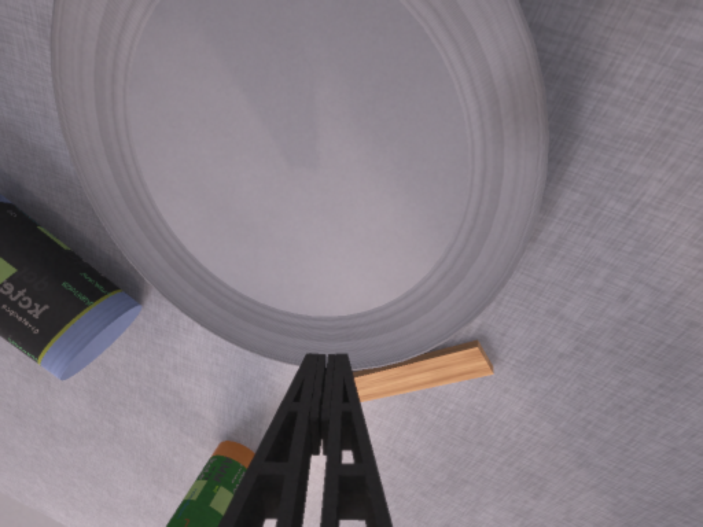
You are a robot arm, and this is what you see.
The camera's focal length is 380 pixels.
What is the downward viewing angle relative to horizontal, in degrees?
55
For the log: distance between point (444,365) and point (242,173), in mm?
160
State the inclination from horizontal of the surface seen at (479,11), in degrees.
31
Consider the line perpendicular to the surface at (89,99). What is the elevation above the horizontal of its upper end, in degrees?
60
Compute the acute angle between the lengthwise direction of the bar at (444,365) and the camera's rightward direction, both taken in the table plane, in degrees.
33
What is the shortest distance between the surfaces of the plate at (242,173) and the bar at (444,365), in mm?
19
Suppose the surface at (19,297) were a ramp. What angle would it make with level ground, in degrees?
48
